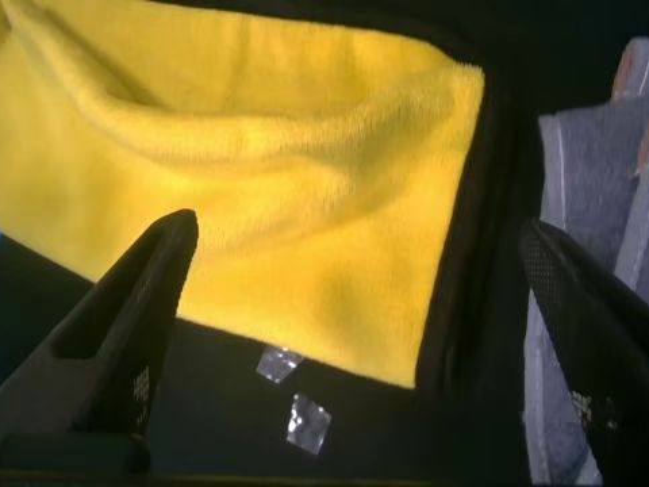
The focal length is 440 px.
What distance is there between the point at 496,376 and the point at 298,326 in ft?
0.292

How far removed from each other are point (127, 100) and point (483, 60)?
0.160m

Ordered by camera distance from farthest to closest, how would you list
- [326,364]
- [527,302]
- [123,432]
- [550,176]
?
[326,364] → [527,302] → [550,176] → [123,432]

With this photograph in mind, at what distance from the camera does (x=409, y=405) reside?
0.653 ft

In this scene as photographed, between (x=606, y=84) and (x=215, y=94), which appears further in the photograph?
(x=215, y=94)

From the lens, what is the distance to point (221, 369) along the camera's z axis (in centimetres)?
22.5

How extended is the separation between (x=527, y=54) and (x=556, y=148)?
0.048 meters

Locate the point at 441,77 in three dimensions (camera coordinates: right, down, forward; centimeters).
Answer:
(4.7, -6.7, 17.9)

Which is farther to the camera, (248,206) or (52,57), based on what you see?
(52,57)

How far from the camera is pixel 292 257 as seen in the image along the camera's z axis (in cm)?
20.2

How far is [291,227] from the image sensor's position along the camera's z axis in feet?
0.637

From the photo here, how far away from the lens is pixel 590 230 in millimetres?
148

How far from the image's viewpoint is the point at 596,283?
0.306 ft

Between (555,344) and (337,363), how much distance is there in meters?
0.107

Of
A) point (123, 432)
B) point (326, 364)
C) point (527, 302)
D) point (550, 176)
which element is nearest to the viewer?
point (123, 432)

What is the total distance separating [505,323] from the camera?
0.611 feet

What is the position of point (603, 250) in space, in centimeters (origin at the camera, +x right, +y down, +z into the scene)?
(9.3, 0.3, 14.6)

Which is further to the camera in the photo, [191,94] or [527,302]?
[191,94]

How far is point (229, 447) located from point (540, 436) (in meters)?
0.149

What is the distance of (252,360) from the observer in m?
0.220

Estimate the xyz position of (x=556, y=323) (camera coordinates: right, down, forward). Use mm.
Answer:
(55, 19, 103)

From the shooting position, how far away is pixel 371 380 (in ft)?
0.668

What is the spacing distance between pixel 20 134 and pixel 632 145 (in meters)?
0.285
